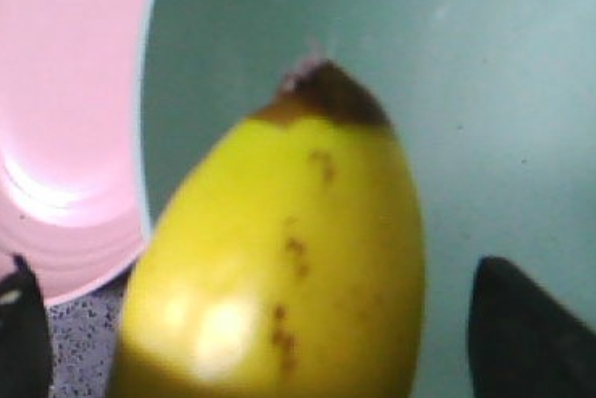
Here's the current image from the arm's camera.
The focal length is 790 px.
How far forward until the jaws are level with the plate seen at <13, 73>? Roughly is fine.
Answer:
Approximately 10 inches.
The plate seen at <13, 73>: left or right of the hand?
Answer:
Left.
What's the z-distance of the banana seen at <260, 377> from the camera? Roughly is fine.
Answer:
Approximately 4 inches.
